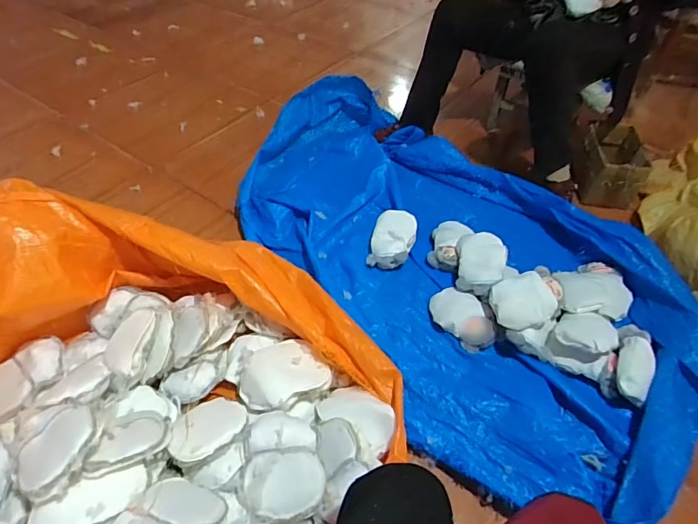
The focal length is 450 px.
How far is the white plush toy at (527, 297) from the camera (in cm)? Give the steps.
Edge pixels: (488, 300), (558, 300)
True size ≈ 16.9 cm
Apparent size = 558 - 488 = 70 px
Distance from the camera = focal length × true size / apparent size = 450 × 16.9 / 70 = 108.6 cm
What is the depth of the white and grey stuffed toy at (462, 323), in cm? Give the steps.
Edge pixels: (434, 294), (492, 344)
True size ≈ 19.1 cm
Apparent size = √((492 - 434)² + (344 - 294)²) = 77 px
Distance from the camera = focal length × true size / apparent size = 450 × 19.1 / 77 = 111.6 cm
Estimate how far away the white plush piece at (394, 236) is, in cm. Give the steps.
Edge pixels: (399, 210), (385, 270)
True size ≈ 17.5 cm
Apparent size = √((399 - 385)² + (270 - 210)²) = 62 px
Distance from the camera = focal length × true size / apparent size = 450 × 17.5 / 62 = 127.0 cm
